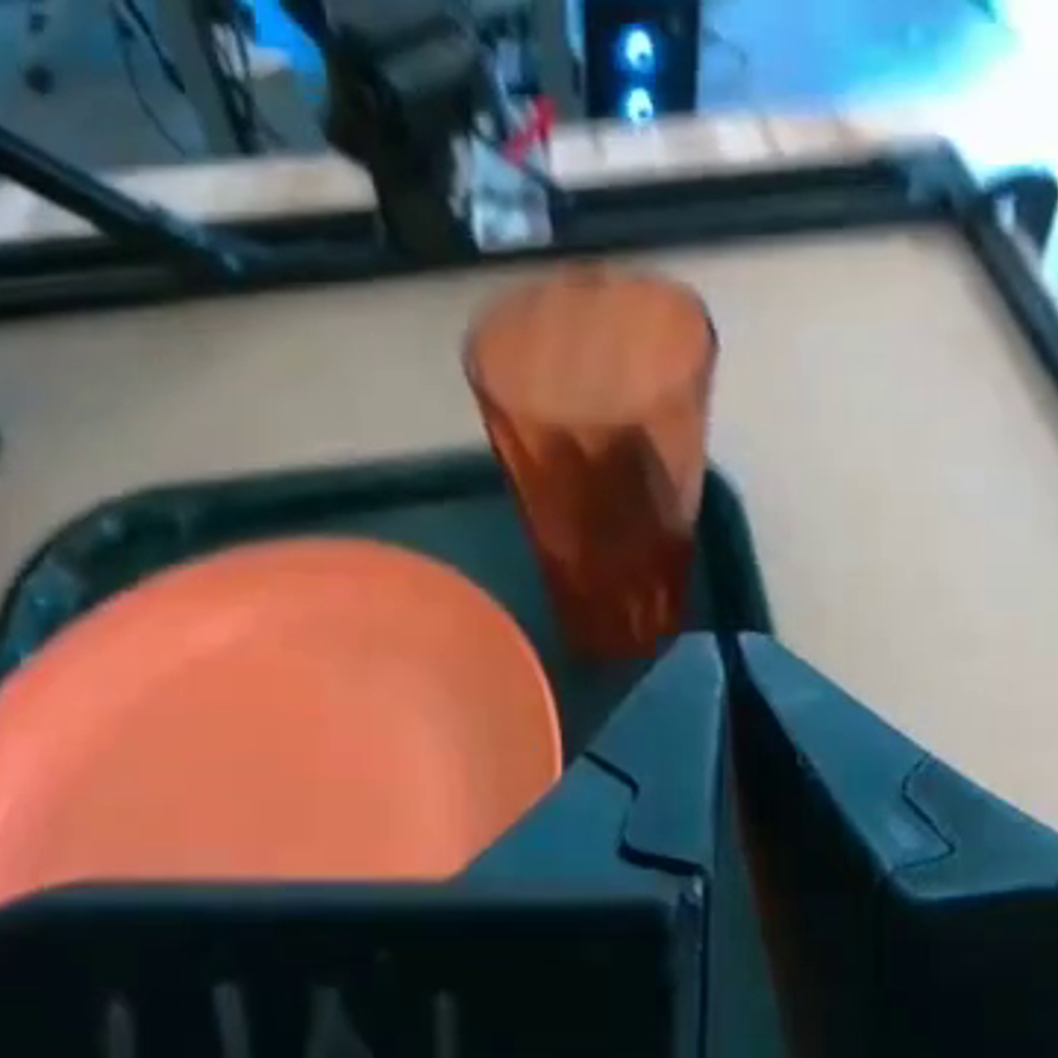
The real width of the small translucent red-brown tumbler cup is roughly 76 mm.
A ruler laid along the small translucent red-brown tumbler cup would read about 164 mm.
Weighing the tray at (430, 504) against the small translucent red-brown tumbler cup for camera distance, the nearer is the small translucent red-brown tumbler cup.
The vector from the tray at (430, 504) to the small translucent red-brown tumbler cup at (592, 342) has a length of 186 mm.
